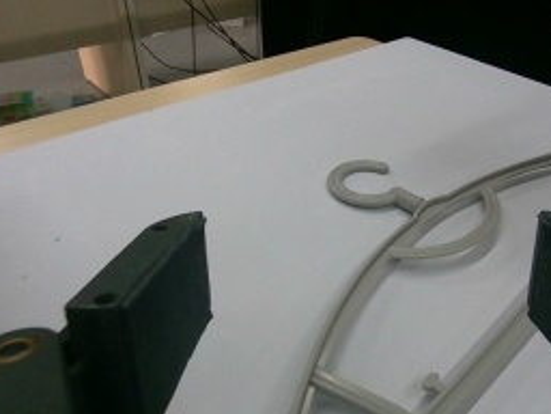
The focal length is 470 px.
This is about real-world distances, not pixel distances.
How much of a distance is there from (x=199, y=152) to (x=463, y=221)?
228 mm

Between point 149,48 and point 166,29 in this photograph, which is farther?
point 149,48

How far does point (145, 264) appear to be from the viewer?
8.0 cm

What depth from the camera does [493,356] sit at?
238mm

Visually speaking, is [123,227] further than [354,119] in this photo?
No

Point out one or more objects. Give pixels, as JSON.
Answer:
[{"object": "hanger", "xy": [444, 253]}]

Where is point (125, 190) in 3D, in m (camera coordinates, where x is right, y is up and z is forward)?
(-0.112, 0.012, 0.370)

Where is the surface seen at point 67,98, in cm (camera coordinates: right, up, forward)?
(-83.9, 44.5, 201.9)

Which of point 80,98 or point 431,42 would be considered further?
point 80,98

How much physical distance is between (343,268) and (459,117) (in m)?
0.26

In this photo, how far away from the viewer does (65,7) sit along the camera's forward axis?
1543 millimetres

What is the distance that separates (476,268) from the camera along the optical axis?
0.29 meters

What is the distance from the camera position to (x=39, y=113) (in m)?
1.92

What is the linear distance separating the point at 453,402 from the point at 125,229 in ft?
0.77

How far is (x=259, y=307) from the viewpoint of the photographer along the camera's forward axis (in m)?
0.27

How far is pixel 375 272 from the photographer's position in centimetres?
28.9

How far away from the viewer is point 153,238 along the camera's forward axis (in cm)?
8.9

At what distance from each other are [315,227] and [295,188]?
0.05 meters
